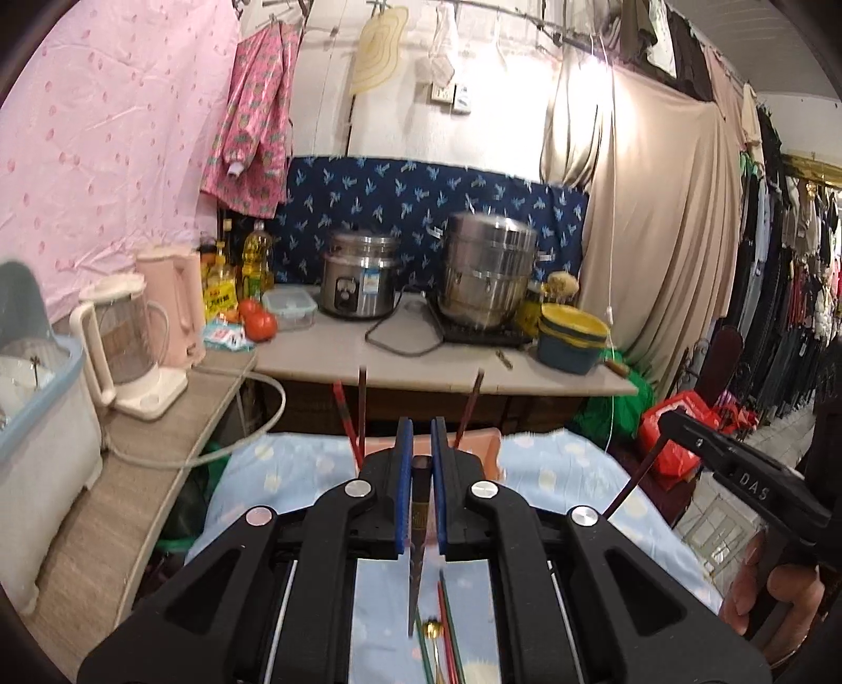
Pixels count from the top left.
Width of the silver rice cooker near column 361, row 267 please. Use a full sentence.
The physical width of the silver rice cooker near column 361, row 267 comes out to 22.0 cm.
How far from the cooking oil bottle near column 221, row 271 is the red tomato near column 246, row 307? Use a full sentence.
The 3D distance between the red tomato near column 246, row 307 and the cooking oil bottle near column 221, row 271 comes to 13.3 cm.
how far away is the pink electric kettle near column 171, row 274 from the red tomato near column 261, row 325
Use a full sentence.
The red tomato near column 261, row 325 and the pink electric kettle near column 171, row 274 are 30.8 cm apart.
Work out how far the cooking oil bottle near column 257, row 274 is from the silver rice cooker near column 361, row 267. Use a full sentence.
Going straight from the cooking oil bottle near column 257, row 274 to the silver rice cooker near column 361, row 267 covers 33.8 cm.
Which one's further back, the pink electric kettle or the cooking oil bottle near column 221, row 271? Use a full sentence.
Comparing the pink electric kettle with the cooking oil bottle near column 221, row 271, the object at greater depth is the cooking oil bottle.
